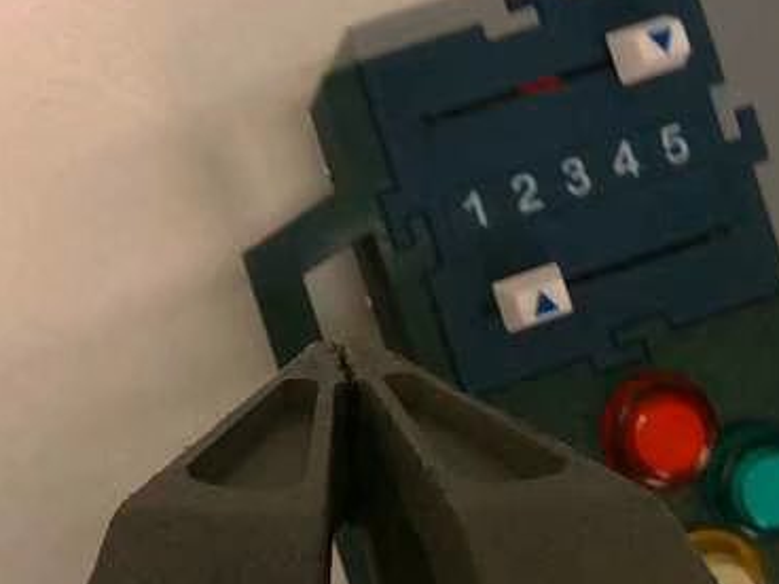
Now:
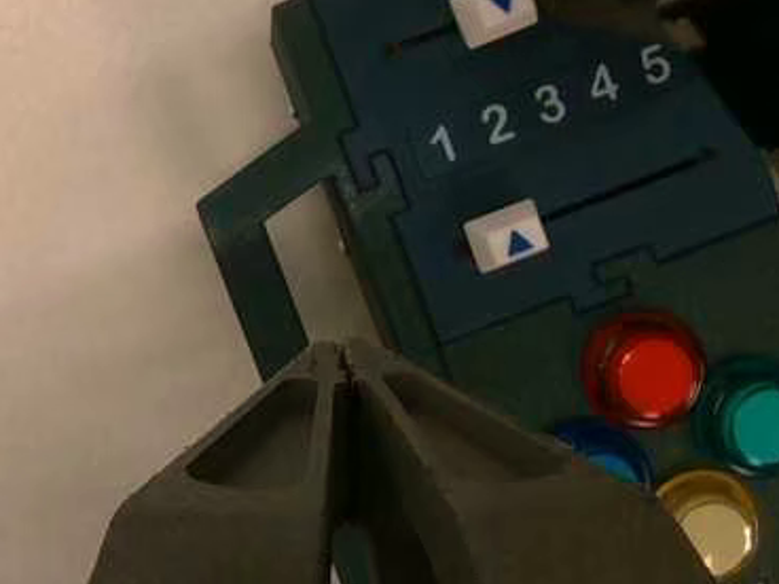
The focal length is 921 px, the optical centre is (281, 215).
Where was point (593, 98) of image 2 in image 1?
[616, 172]
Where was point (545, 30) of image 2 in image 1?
[573, 108]
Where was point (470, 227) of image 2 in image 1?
[499, 287]
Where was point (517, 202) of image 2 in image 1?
[543, 265]
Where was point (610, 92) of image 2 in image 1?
[632, 167]
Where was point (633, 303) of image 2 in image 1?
[650, 367]
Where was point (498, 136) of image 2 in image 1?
[527, 204]
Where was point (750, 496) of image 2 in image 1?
[757, 558]
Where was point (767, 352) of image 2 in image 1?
[775, 419]
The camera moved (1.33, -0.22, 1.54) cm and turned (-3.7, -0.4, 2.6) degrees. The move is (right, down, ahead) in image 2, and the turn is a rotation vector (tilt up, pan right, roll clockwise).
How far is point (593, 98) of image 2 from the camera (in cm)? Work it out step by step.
Same point in image 1: (616, 172)
Lens distortion: small
With the camera's turn undone = (616, 172) rotated by (3.7, 0.4, -2.6) degrees = (622, 96)
Parallax in x = 622 - 593 = 29 px
Pixels from centre = 622 - 281 = 341 px
Depth = (focal length * move right - pixels from centre * move ahead) / parallax = (921 * 1.33 - 341 * 1.54) / 29 = (1224.93 - 525.14) / 29 = 699.79 / 29 = 24.1 cm
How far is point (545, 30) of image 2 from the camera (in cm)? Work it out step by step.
Same point in image 1: (573, 108)
Lens distortion: small
With the camera's turn undone = (573, 108) rotated by (3.7, 0.4, -2.6) degrees = (577, 33)
Parallax in x = 577 - 545 = 32 px
Pixels from centre = 577 - 281 = 296 px
Depth = (focal length * move right - pixels from centre * move ahead) / parallax = (921 * 1.33 - 296 * 1.54) / 32 = (1224.93 - 455.84) / 32 = 769.09 / 32 = 24.0 cm
